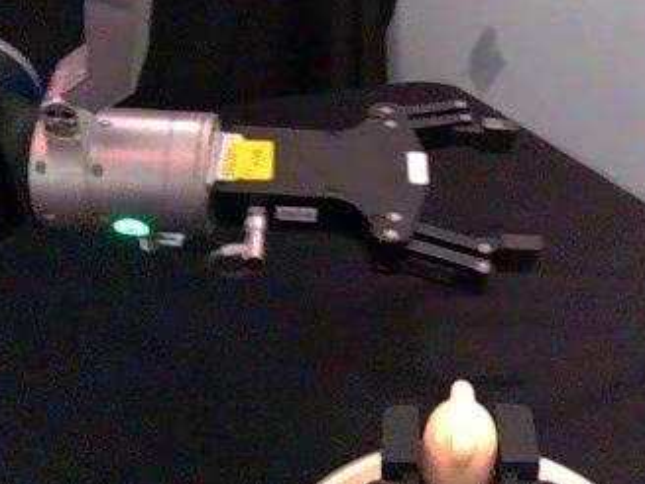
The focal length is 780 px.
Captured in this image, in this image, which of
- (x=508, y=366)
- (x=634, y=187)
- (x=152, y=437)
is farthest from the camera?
(x=634, y=187)

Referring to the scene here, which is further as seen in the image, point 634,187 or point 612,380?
point 634,187

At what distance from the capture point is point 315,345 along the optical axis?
46.2 centimetres

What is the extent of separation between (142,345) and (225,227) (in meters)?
0.130

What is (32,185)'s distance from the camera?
342 millimetres

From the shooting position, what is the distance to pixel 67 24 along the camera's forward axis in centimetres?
90.4

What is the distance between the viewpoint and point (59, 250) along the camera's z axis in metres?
0.562

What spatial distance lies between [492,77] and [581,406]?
470 millimetres

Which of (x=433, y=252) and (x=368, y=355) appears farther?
(x=368, y=355)

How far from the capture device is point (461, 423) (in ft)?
0.482

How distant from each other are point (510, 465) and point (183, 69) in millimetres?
879

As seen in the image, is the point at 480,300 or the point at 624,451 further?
the point at 480,300

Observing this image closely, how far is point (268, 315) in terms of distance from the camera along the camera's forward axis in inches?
19.31

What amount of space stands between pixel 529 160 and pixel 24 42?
58.4 centimetres

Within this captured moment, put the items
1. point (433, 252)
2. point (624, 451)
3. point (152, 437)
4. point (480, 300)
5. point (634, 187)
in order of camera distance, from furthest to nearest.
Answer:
1. point (634, 187)
2. point (480, 300)
3. point (152, 437)
4. point (624, 451)
5. point (433, 252)

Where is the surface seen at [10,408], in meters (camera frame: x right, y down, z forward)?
(-0.156, 0.083, 0.420)

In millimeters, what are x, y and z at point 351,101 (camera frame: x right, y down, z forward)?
(32, -155, 846)

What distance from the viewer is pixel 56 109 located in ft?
1.068

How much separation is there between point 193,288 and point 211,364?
0.083m

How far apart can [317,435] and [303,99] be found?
519 mm

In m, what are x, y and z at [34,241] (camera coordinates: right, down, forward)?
(-0.200, -0.002, 0.573)

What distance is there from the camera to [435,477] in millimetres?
149

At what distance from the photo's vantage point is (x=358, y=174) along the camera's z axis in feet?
1.173
